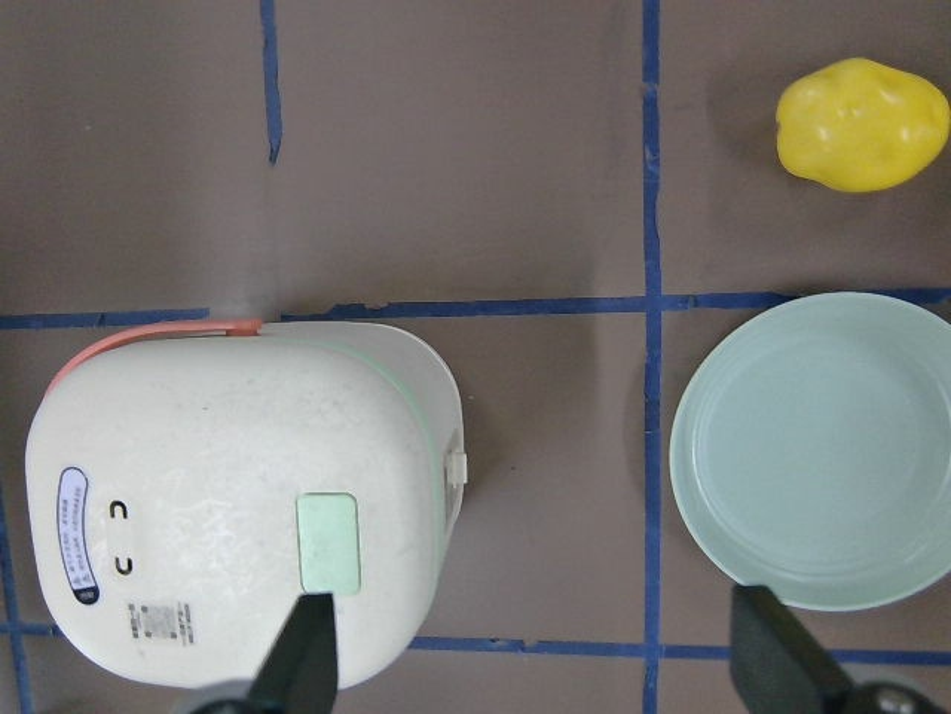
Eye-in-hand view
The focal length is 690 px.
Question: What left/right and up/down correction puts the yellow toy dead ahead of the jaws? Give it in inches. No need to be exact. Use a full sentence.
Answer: The in-plane displacement between the gripper axis and the yellow toy amounts to 8 inches right and 6 inches up.

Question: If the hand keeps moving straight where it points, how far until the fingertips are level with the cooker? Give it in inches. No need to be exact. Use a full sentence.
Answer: Ignoring sideways offset, the cooker is ahead of the fingertips along the gripper's axis by 5 inches.

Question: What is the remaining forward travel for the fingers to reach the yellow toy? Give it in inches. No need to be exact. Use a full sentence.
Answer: Looking down the gripper's axis, the fingertips are behind the yellow toy by 9 inches.

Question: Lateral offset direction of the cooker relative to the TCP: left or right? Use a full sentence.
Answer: The cooker lies to the gripper's left.

